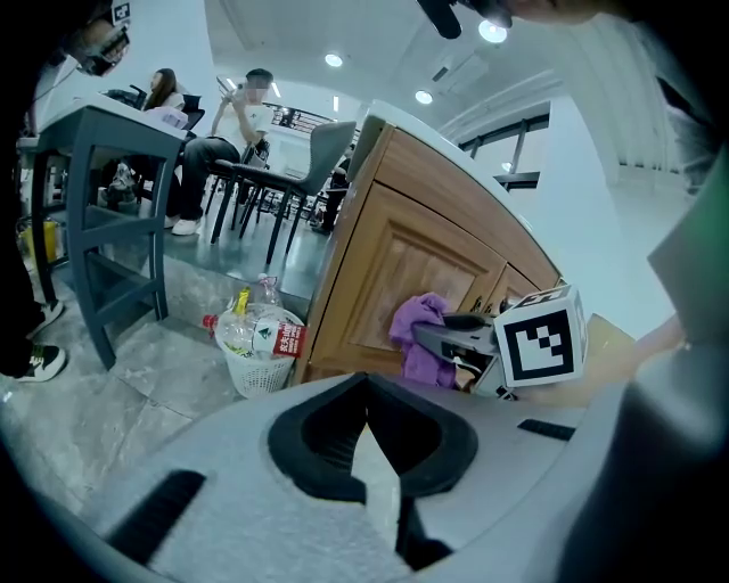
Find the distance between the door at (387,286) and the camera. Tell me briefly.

From the viewpoint of this photo, the door at (387,286) is 24.8 cm away.

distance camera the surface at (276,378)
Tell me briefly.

From the viewpoint of this photo, the surface at (276,378) is 45.9 cm away.

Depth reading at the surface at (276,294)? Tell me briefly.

Looking through the camera, the surface at (276,294) is about 56.0 cm away.

